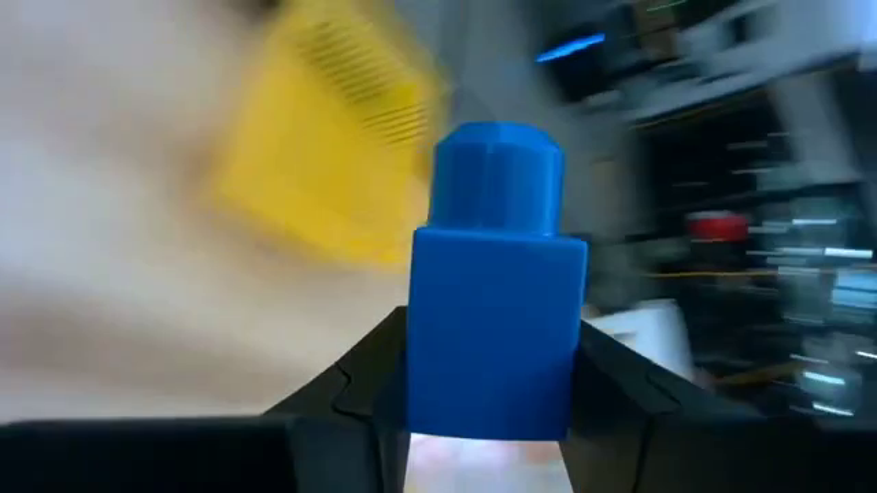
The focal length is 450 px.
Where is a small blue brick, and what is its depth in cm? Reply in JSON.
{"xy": [493, 315], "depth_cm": 8.0}
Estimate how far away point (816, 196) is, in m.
3.510
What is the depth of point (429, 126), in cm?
30.8
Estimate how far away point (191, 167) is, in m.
0.221
